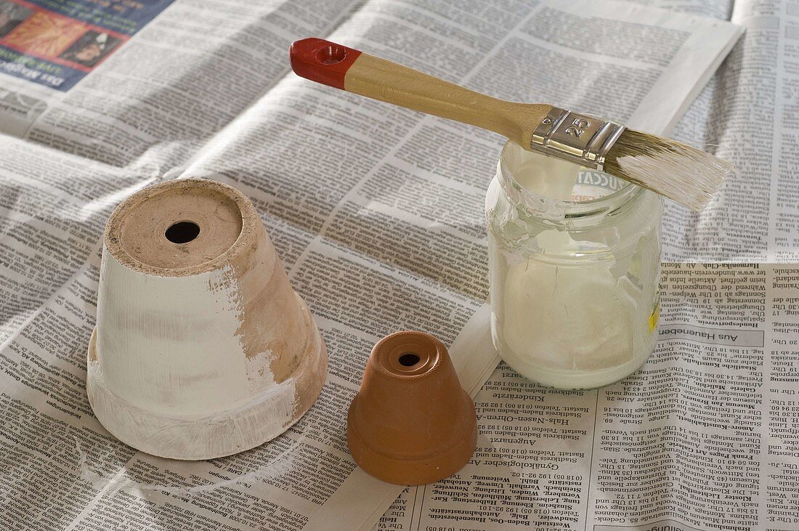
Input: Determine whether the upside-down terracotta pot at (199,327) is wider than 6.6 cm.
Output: Yes.
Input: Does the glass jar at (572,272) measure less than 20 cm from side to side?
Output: Yes.
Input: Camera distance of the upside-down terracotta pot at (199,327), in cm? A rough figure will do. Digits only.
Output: 59
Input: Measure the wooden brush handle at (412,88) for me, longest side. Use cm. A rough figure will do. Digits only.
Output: 12
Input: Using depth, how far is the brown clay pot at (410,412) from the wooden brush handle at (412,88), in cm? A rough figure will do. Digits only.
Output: 15
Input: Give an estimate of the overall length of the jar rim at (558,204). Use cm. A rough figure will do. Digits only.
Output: 6
